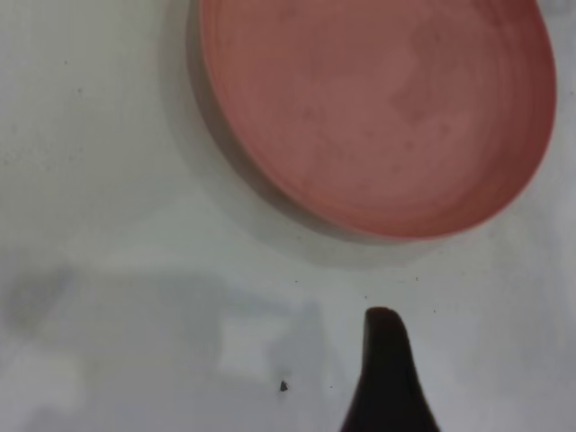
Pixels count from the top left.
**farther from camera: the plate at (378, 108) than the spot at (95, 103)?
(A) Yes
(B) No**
A

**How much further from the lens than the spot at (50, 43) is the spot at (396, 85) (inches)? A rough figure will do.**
2in.

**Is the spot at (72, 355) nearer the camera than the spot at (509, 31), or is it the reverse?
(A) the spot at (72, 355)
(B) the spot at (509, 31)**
A

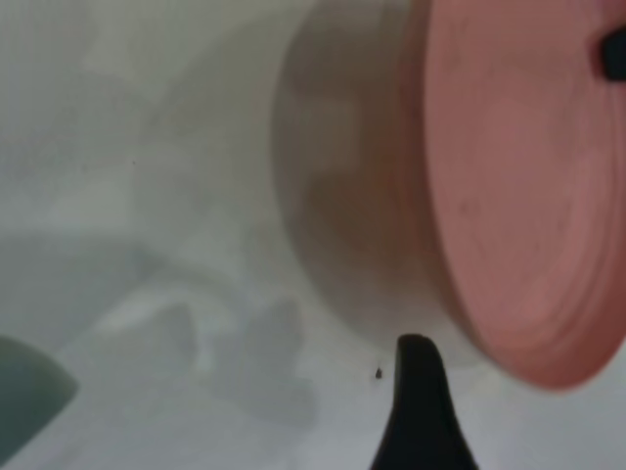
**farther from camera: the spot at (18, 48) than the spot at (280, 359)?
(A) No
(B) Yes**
A

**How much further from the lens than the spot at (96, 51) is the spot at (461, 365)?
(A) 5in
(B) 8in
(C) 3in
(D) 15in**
C

